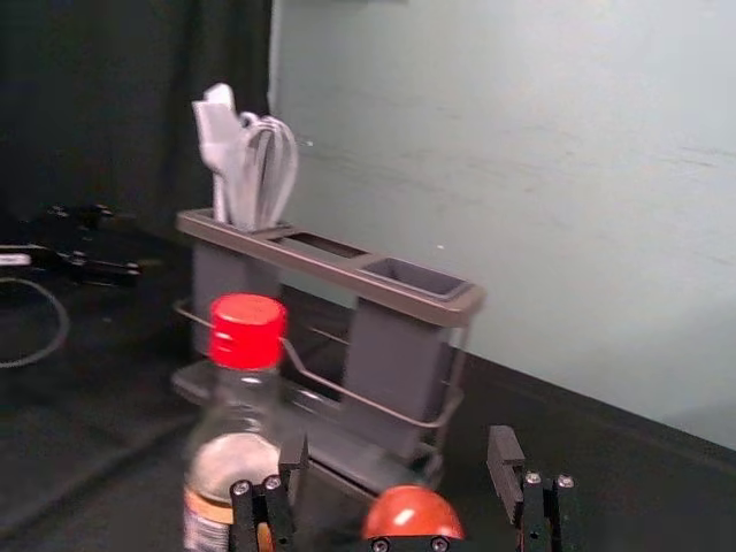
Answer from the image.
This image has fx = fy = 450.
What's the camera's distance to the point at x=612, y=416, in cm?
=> 47cm
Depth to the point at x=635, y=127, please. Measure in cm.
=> 67cm
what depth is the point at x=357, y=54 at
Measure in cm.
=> 85cm
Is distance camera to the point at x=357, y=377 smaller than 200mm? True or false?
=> false
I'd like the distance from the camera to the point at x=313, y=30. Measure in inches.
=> 34in
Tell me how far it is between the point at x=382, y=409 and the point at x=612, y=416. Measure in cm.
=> 31cm
